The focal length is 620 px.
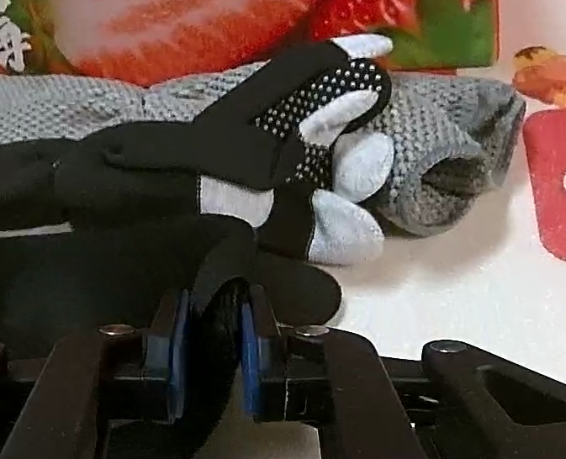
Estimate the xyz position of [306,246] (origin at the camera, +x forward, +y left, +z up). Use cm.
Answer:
(20.1, -0.7, -0.6)

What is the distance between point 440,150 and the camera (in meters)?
0.196

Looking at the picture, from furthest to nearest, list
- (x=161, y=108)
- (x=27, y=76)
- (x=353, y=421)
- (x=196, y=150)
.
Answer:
(x=27, y=76)
(x=161, y=108)
(x=196, y=150)
(x=353, y=421)

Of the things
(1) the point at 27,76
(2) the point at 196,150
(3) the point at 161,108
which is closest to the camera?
(2) the point at 196,150

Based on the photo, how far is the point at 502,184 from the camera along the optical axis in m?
0.220

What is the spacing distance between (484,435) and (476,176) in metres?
0.149

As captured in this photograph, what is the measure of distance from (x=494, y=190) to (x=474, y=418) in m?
0.160

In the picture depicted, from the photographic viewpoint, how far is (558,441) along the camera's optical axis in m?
0.066

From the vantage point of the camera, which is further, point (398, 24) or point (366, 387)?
point (398, 24)

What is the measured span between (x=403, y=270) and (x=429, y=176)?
0.032 meters

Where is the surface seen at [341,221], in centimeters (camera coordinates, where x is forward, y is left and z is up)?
(20.0, -1.8, 0.2)

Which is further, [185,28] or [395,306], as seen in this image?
[185,28]

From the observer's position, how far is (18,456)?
6.2cm

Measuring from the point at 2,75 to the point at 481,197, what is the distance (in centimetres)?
24.6

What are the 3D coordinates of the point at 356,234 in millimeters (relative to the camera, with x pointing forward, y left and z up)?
(200, -23, -2)

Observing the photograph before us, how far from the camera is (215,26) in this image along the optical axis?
0.910 feet

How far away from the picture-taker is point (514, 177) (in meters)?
0.224

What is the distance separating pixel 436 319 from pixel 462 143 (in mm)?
56

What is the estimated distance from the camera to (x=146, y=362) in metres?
0.094

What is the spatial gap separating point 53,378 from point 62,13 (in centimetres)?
25.5

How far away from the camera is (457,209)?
215mm

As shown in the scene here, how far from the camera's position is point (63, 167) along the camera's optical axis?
20.7 cm

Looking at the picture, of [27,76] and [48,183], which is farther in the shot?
[27,76]
